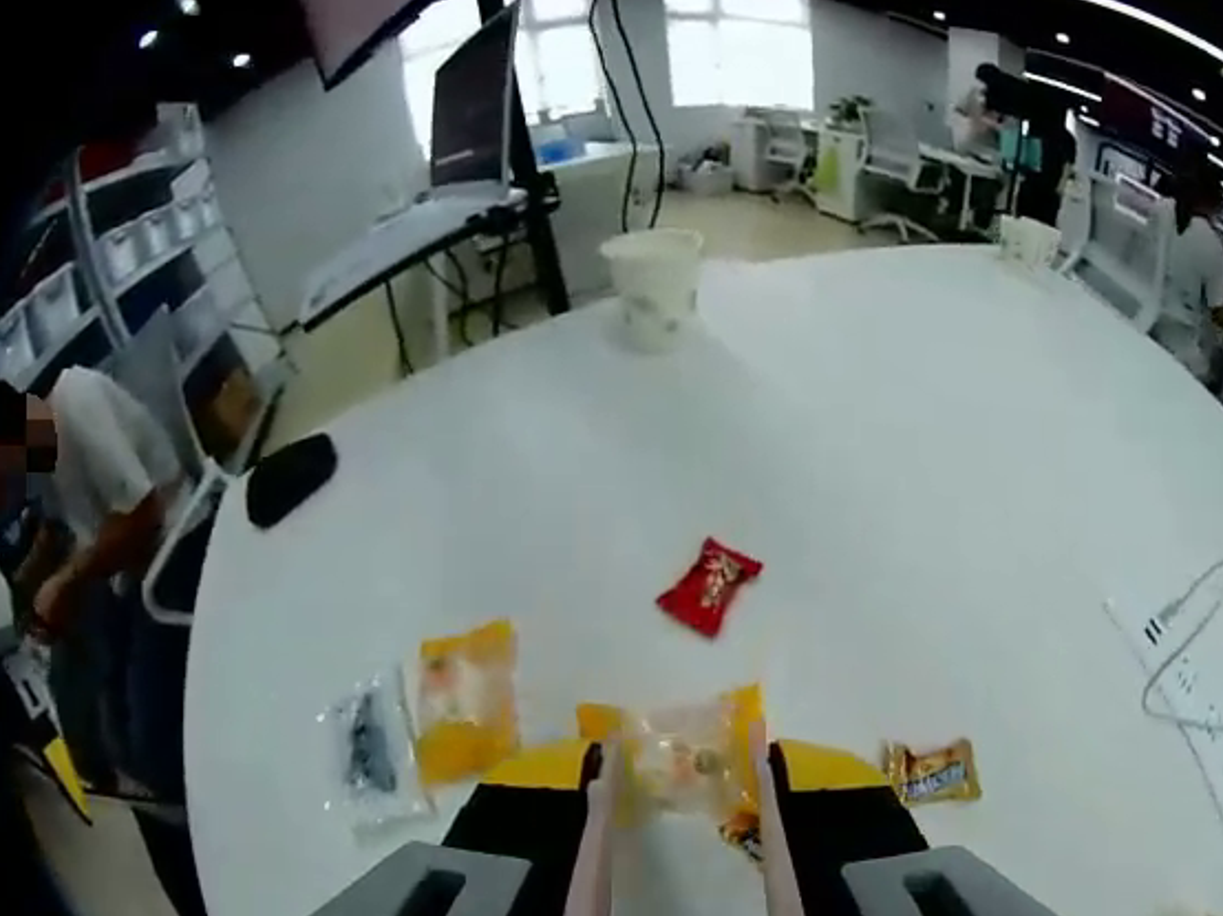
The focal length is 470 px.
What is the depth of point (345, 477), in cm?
28.8
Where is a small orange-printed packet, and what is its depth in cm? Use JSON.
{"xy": [932, 769], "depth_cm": 14.6}
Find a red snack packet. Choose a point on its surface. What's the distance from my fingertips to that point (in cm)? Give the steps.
Where the fingertips would meet: pixel (723, 717), depth ≈ 12.8 cm
Red snack packet: pixel (709, 586), depth ≈ 20.2 cm
Ahead = object depth - fingertip depth = 20.2 - 12.8 = 7.4 cm
Right of the fingertips ≈ 0.0 cm
Down from the fingertips ≈ -2.9 cm
Total distance = √(ahead² + right² + down²) = √(7.4² + 0.0² + (-2.9)²) = 7.9 cm
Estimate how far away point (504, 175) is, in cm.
35.0
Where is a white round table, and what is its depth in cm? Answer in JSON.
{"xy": [941, 422], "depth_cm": 27.6}
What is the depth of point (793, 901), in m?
0.055
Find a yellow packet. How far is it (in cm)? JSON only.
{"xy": [466, 694], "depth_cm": 16.6}
